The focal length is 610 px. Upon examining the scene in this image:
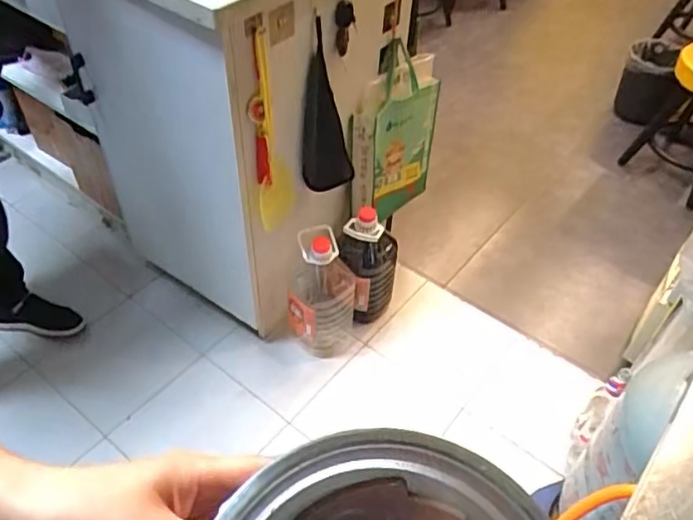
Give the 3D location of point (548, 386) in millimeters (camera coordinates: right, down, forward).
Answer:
(502, 314, 1526)

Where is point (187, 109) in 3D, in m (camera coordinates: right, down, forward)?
(-0.311, -0.295, 1.203)

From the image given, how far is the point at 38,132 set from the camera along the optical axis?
183.8 cm

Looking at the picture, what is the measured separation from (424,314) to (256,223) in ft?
1.853

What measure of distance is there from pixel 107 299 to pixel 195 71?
2.524 ft

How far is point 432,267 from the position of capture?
6.148ft

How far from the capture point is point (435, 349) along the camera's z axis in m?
1.617

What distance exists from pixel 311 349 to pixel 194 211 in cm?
44.4

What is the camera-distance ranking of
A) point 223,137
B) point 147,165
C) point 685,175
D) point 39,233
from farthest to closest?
point 685,175 > point 39,233 > point 147,165 > point 223,137

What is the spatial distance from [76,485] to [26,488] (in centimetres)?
2.2

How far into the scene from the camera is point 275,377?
1565 mm

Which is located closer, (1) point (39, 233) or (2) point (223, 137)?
(2) point (223, 137)

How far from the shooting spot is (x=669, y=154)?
2.474 m

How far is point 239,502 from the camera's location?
309 millimetres

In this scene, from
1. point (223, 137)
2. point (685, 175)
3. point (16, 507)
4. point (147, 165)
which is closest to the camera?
point (16, 507)

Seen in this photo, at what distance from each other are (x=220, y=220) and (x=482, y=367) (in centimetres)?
75.6

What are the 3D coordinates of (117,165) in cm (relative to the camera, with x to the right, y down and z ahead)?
(-55.5, -23.0, 148.5)

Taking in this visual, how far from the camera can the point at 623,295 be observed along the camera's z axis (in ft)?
6.391

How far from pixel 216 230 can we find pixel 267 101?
0.434 metres

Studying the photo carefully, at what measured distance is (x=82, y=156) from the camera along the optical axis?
1662 mm

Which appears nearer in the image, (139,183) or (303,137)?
(303,137)

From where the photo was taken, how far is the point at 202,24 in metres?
0.955

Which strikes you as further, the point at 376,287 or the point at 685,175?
the point at 685,175
